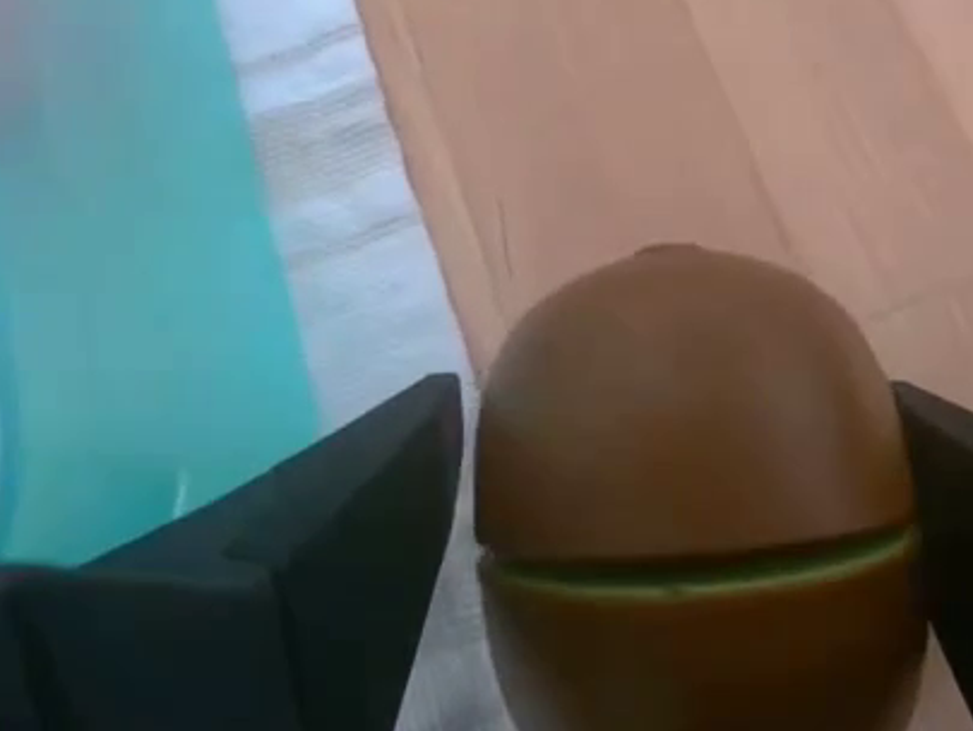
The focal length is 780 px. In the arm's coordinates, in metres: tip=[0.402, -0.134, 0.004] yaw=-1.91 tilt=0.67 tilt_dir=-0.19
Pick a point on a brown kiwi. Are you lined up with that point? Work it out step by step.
Brown kiwi: pixel (685, 436)
Where the gripper would land if lowered straight down: (668, 431)
Offset right in the image ≈ 0.003 m
Offset up in the image ≈ -0.004 m
Image right, in the arm's axes = (cos(yaw), sin(yaw)) = (cos(-1.91), sin(-1.91)) = (-0.333, -0.943)
Image up, in the arm's axes = (-sin(yaw), cos(yaw)) = (0.943, -0.333)
Move = offset right × image right + offset up × image up = 0.003 × (-0.333, -0.943) + (-0.004) × (0.943, -0.333) = (-0.005, -0.001) m
Target = tip + move = (0.402, -0.134) + (-0.005, -0.001) = (0.397, -0.135) m
Distance to move = √((-0.005)² + (-0.001)²) = 0.005 m
Lined up (within 0.02 m)? 0.005 < 0.02, so yes
